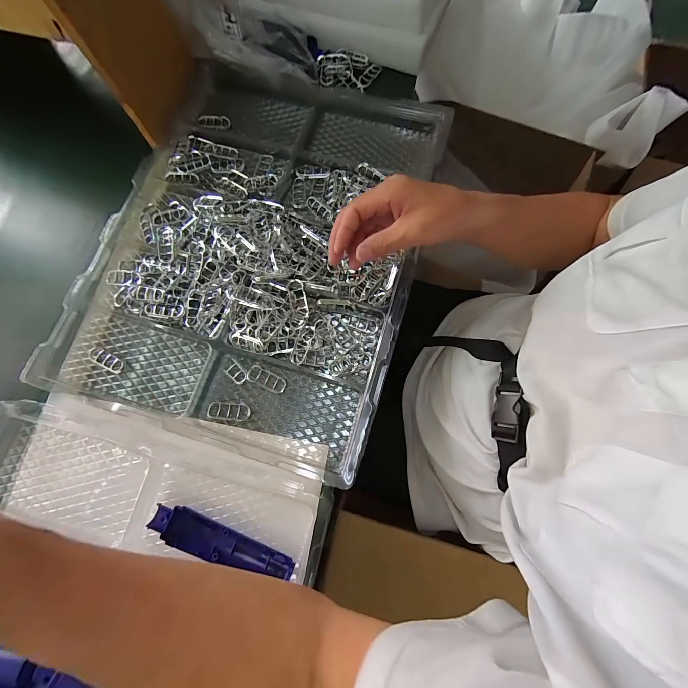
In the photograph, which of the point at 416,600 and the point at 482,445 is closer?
the point at 482,445

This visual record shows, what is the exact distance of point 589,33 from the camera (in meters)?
0.80

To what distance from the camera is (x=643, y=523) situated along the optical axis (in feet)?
0.63

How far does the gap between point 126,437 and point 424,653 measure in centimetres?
38.0

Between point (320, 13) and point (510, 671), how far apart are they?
79.5 cm

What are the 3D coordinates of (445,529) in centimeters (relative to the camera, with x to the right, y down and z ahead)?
(15.3, 28.0, 46.2)

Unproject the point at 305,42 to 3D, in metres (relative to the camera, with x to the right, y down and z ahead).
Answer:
(-0.064, -0.499, 0.508)

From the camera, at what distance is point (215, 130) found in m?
0.49

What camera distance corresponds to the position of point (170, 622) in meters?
0.19

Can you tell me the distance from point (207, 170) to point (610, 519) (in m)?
0.62

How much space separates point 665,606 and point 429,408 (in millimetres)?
317

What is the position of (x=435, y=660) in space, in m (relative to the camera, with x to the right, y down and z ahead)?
(0.052, 0.180, 0.174)

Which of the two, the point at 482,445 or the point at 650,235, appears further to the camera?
the point at 482,445

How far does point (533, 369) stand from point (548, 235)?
0.17m

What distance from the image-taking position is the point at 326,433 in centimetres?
38.2

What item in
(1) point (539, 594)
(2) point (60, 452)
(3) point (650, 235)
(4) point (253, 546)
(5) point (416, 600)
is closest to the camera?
(1) point (539, 594)

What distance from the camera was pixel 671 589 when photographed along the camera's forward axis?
158 mm

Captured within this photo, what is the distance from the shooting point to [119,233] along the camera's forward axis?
44.0 centimetres

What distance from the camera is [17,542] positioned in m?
0.17

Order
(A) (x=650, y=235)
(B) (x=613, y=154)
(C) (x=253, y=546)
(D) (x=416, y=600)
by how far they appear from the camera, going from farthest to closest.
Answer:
(B) (x=613, y=154) > (D) (x=416, y=600) > (C) (x=253, y=546) > (A) (x=650, y=235)

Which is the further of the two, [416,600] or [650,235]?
[416,600]

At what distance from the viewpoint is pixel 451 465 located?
39.7 centimetres

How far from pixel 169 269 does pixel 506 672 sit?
50.7cm
